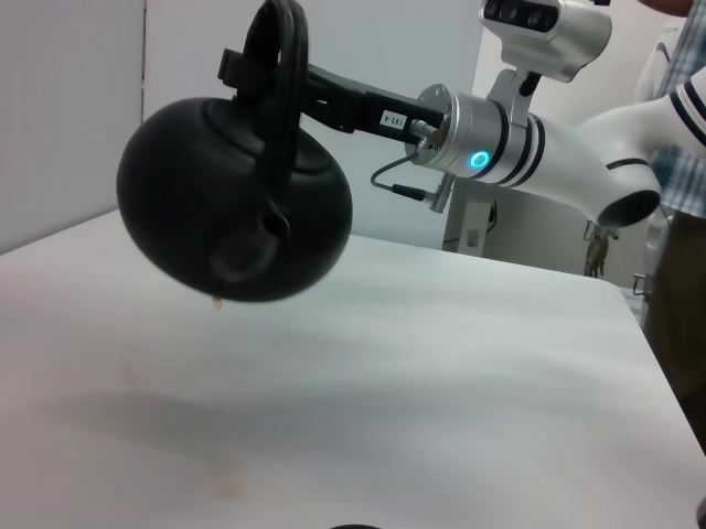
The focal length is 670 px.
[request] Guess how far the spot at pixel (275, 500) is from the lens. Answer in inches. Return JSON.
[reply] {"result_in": 14}
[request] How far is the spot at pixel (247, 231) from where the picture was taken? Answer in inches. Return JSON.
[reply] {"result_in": 13}
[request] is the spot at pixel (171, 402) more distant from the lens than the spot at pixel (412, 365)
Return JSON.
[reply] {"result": false}
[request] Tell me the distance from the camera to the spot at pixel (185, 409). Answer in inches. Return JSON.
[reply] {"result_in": 17}
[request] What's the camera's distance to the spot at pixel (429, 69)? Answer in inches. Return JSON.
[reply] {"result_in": 30}
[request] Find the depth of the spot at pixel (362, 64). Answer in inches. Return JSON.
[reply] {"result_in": 31}
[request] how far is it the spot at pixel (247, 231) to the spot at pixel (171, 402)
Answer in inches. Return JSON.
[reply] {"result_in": 6}
